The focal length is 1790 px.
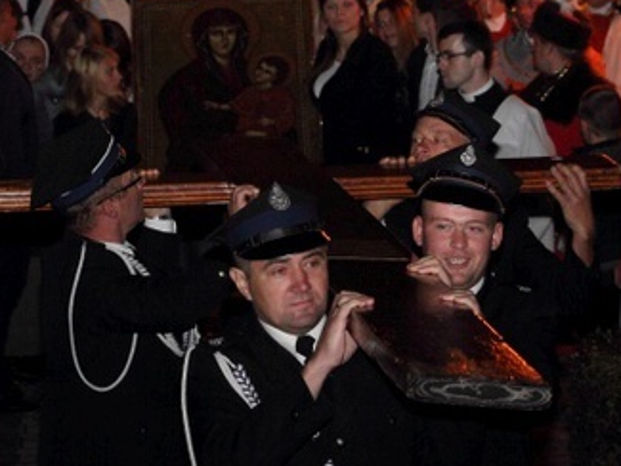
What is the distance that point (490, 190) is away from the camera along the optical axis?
18.1 feet

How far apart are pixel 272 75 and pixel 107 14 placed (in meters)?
5.38

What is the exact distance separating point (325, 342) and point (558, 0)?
920cm

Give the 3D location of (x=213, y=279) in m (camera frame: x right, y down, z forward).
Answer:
(-0.31, 0.15, 5.76)

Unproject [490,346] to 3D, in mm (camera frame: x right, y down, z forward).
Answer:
(429, 271, 4282)

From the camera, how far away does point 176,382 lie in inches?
245

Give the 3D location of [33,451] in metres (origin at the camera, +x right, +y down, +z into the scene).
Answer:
(-1.53, 1.21, 10.02)

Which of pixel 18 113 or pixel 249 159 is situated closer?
pixel 249 159

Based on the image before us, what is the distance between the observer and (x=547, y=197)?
863 centimetres

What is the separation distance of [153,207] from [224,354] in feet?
8.75

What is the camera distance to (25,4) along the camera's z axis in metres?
15.0

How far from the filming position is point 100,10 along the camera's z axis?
47.2 ft

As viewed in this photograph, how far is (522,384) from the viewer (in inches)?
156

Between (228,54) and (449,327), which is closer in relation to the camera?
(449,327)

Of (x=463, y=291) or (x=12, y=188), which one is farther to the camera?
(x=12, y=188)

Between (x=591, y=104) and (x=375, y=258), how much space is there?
4.41 meters

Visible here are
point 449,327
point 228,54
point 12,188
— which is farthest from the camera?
point 228,54

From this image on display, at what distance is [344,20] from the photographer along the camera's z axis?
11.1m

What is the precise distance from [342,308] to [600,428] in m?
2.91

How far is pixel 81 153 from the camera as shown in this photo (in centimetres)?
608

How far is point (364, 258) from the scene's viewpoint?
5385mm

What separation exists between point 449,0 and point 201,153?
167 inches

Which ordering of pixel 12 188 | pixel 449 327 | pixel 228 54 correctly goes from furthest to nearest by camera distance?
pixel 228 54, pixel 12 188, pixel 449 327
